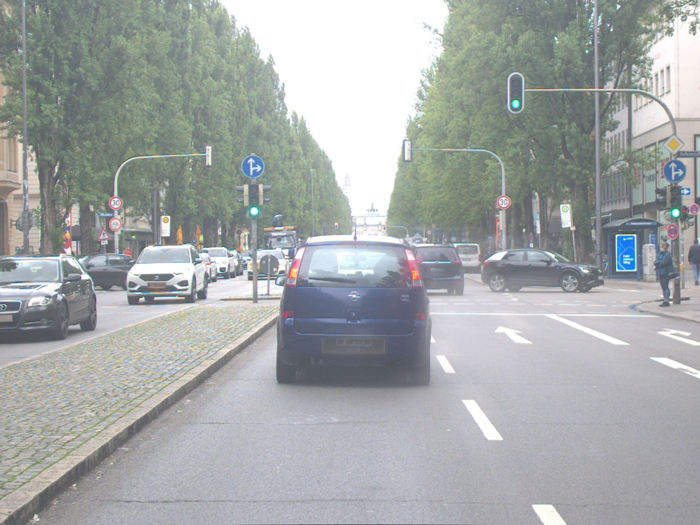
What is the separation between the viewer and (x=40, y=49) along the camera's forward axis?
73312 mm

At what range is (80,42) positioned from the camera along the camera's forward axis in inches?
2928

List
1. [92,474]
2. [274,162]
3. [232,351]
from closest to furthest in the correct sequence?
1. [92,474]
2. [232,351]
3. [274,162]

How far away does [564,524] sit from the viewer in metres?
8.20

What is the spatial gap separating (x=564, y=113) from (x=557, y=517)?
66979 mm

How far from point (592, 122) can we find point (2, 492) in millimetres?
66768

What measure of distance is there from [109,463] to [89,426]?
1235 mm

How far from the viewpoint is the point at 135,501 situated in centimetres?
864

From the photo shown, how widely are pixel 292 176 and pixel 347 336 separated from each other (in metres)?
24.4

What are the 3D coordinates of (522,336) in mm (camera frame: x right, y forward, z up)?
(2882, 25038, -1229)

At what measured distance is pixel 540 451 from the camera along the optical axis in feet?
36.6

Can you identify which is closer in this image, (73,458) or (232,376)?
(73,458)

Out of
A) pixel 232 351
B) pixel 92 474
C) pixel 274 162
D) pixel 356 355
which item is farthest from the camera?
pixel 274 162

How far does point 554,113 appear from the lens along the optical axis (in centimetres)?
7703

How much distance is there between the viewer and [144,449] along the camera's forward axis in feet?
35.8

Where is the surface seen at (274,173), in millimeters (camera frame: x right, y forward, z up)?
(-2002, 39585, 2324)

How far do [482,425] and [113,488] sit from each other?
4317 millimetres

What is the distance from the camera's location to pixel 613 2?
233 ft

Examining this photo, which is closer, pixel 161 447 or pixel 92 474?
pixel 92 474

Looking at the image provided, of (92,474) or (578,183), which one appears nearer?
(92,474)

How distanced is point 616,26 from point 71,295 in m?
52.8

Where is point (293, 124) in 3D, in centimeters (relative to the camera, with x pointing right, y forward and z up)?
(-150, 3950, 363)

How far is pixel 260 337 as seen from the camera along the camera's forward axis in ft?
72.8
